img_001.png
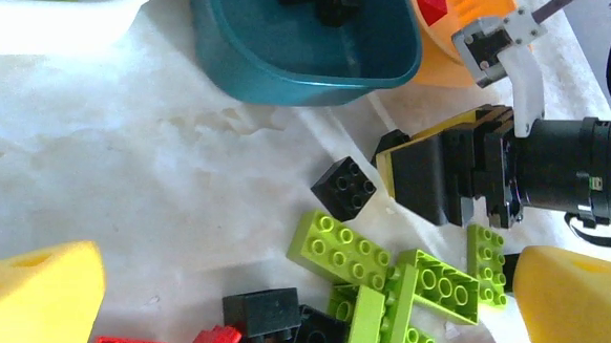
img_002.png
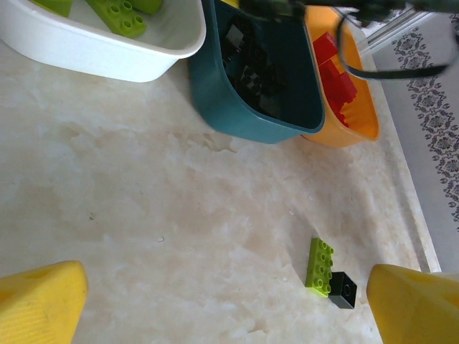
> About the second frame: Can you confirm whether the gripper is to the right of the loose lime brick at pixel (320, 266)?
no
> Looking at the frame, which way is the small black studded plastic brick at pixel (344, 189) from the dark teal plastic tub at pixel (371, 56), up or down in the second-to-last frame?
down
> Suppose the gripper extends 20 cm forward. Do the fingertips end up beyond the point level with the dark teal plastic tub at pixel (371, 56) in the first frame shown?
no
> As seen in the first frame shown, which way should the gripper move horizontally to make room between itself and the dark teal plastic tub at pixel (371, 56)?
left
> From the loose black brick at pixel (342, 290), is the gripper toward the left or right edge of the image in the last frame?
left
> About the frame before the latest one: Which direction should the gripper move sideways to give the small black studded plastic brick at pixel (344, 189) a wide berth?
left
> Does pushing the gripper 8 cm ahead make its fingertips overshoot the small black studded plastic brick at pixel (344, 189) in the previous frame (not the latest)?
no
